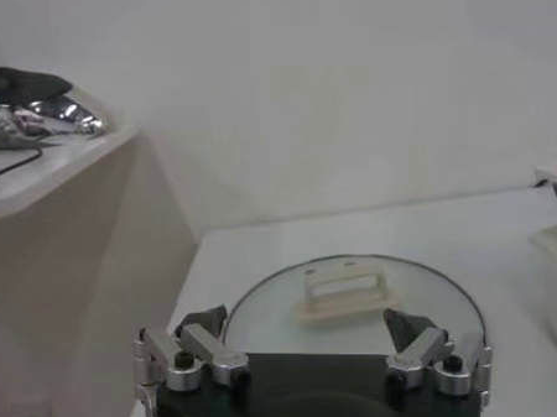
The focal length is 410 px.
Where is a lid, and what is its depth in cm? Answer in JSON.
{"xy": [310, 311], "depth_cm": 42.7}
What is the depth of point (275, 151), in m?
0.678
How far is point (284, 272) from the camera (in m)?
0.558
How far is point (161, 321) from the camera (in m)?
0.816
